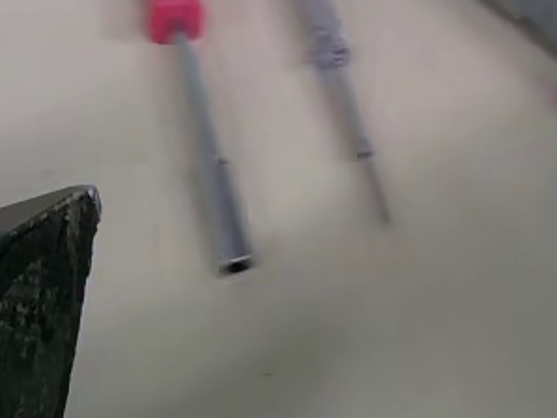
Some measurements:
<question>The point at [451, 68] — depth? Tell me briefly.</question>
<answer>Looks like 22.8 cm.</answer>
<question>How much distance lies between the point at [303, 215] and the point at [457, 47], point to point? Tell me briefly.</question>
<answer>Estimated: 8.6 cm.</answer>
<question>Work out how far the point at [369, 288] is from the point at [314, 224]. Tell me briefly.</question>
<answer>About 2.1 cm apart.</answer>
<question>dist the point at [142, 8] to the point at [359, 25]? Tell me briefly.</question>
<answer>~6.9 cm</answer>
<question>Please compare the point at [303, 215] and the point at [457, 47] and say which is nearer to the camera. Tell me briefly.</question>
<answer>The point at [303, 215] sits closer.</answer>
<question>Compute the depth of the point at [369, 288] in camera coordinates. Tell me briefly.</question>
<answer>18.0 cm.</answer>
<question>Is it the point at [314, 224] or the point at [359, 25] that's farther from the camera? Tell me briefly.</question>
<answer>The point at [359, 25], it's more distant.</answer>
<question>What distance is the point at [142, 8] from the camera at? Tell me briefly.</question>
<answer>Looks like 22.7 cm.</answer>
